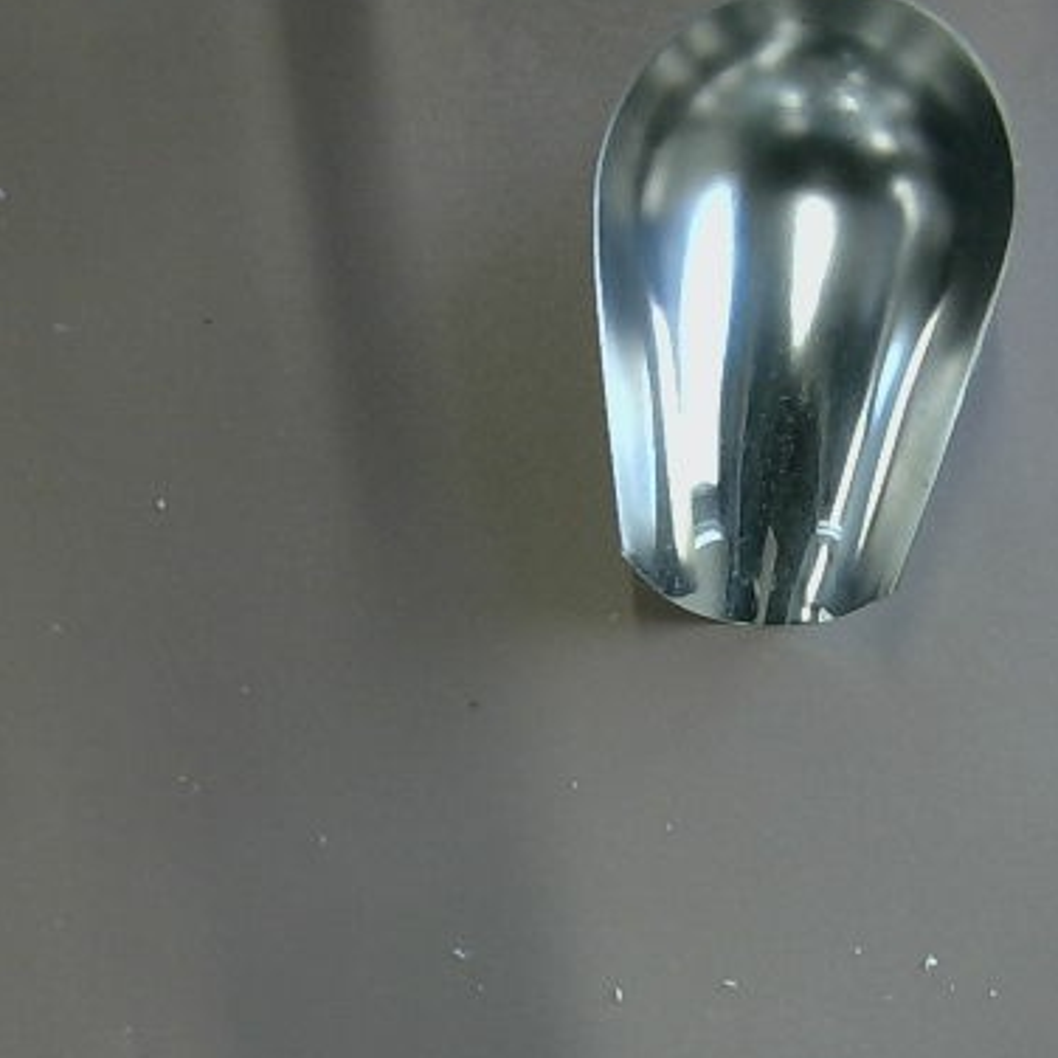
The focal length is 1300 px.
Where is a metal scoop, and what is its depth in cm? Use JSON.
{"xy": [808, 175], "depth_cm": 31.1}
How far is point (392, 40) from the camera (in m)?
0.340
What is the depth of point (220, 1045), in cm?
34.1
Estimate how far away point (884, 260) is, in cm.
31.1
